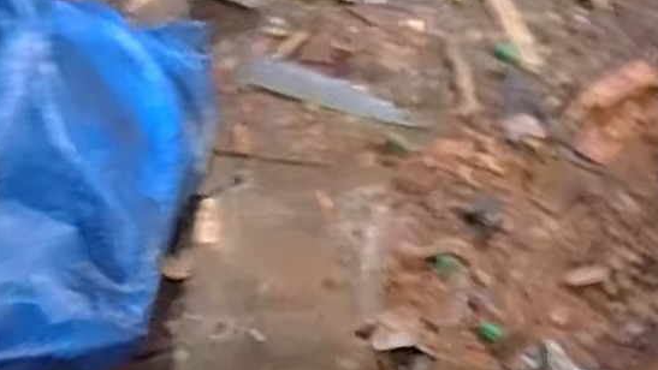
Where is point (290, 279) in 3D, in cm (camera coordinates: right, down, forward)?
(-3.1, 8.0, 82.6)

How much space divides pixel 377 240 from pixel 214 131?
182 millimetres

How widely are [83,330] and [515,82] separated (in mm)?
445

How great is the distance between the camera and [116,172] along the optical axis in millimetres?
670

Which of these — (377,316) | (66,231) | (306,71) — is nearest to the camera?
(66,231)

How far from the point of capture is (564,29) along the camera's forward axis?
893 mm

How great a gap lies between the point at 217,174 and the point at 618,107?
374 mm

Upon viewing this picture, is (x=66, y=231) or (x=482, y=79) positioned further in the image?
(x=482, y=79)

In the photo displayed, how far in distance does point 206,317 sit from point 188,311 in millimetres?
16

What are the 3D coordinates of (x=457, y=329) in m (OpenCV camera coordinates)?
(0.110, 0.123, 0.803)

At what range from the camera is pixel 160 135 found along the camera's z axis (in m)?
0.77

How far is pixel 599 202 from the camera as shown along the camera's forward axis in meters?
0.83

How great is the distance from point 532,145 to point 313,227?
0.21 meters

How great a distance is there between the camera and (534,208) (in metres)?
0.83

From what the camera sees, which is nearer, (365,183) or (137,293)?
(137,293)

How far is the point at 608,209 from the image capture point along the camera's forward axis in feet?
2.73

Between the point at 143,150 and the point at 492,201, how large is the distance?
0.31 m

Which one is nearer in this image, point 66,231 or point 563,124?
point 66,231

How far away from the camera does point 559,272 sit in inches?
32.02

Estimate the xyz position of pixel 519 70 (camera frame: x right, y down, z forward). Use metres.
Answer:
(0.180, -0.109, 0.882)

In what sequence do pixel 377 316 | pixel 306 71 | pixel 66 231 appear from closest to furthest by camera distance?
pixel 66 231
pixel 377 316
pixel 306 71

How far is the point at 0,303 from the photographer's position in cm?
61.4

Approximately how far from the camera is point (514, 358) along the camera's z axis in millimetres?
789
